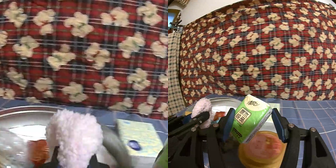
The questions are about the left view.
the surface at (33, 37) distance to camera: 42.3 centimetres.
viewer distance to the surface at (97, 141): 10.1 centimetres.
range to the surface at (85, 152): 9.3 centimetres.
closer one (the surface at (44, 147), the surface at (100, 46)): The surface at (44, 147).
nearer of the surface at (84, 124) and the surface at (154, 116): The surface at (84, 124).
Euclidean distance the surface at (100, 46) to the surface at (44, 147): 30.8 centimetres.
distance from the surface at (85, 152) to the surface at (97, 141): 1.3 centimetres.
